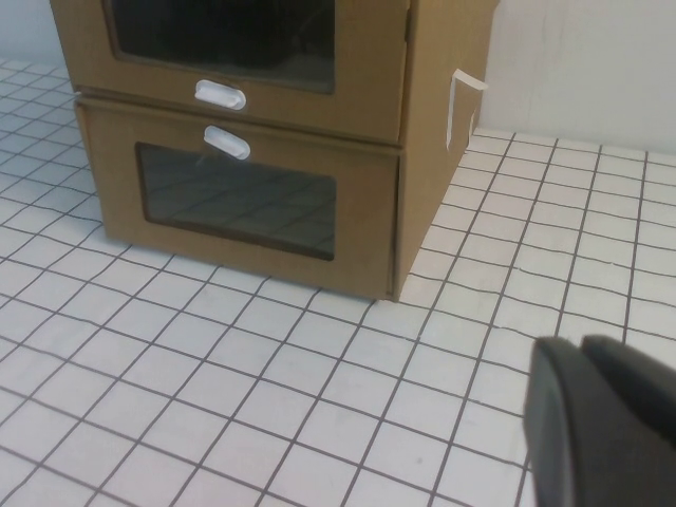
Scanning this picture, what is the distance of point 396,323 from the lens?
1.670 ft

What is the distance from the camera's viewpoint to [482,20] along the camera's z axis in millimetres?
623

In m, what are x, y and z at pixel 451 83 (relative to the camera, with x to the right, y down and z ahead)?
(0.104, -0.151, 0.547)

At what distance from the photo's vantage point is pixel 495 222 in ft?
2.028

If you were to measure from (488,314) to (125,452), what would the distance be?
290 mm

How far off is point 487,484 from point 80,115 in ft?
1.378

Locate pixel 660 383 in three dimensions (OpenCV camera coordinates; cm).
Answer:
(4.7, 1.7, 9.1)

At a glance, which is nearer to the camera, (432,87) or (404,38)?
(404,38)

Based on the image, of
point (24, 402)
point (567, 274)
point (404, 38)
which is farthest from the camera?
point (567, 274)

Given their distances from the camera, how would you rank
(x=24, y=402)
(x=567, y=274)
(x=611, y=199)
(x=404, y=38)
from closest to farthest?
(x=404, y=38)
(x=24, y=402)
(x=567, y=274)
(x=611, y=199)

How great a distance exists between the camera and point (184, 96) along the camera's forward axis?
47.9 cm

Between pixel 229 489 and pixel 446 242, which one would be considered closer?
pixel 229 489

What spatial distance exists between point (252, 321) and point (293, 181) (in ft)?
0.389

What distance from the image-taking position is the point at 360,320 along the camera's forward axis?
51.2cm

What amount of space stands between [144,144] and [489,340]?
1.048ft

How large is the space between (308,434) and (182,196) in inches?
9.31

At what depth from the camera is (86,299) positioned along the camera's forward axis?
1.789 feet

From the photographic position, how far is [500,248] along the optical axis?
1.914 feet

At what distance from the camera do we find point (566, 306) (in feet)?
1.704

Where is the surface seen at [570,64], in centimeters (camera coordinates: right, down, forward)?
(26.3, -21.4, 70.3)

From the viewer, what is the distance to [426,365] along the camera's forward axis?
472 millimetres

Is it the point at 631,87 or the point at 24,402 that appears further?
the point at 631,87

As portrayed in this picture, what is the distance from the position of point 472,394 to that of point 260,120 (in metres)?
0.248
